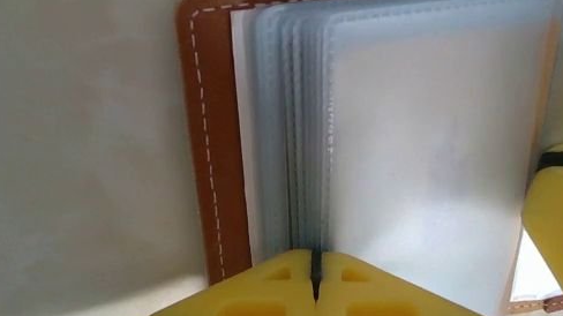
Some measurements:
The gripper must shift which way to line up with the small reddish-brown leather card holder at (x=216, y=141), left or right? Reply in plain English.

With the gripper as reference, the small reddish-brown leather card holder at (x=216, y=141) sits to the left.

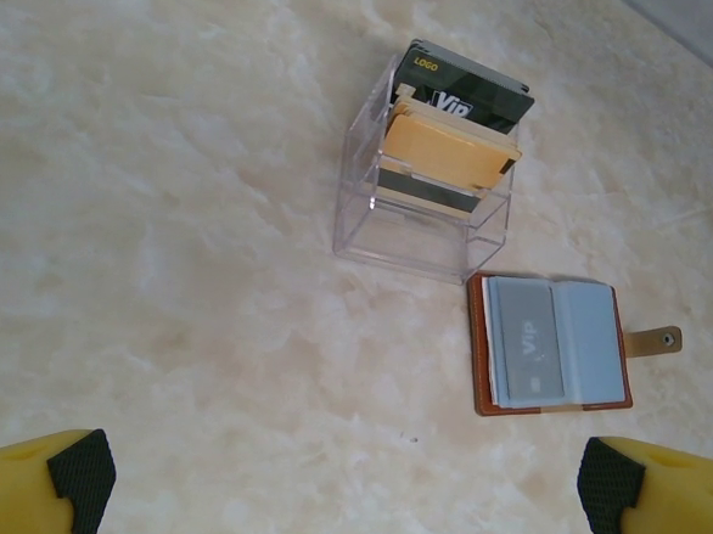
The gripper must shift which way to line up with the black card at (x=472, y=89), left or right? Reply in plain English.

With the gripper as reference, the black card at (x=472, y=89) sits to the right.

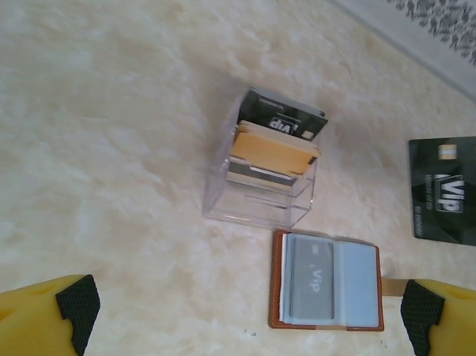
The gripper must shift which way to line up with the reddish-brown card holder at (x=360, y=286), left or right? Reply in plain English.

With the gripper as reference, the reddish-brown card holder at (x=360, y=286) sits to the right.

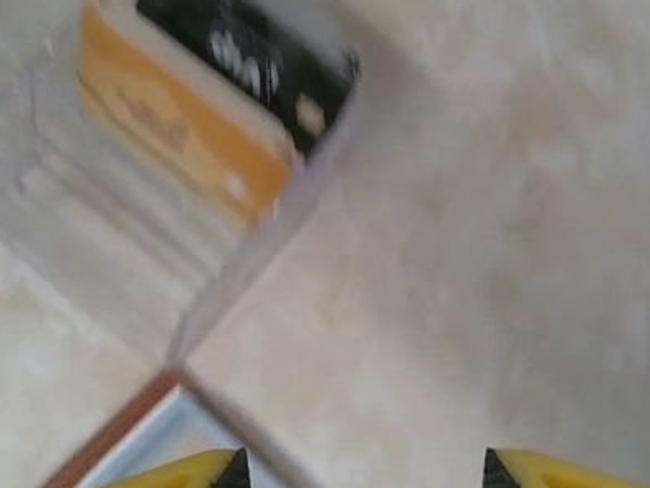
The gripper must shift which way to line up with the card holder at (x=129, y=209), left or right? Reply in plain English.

With the gripper as reference, the card holder at (x=129, y=209) sits to the left.

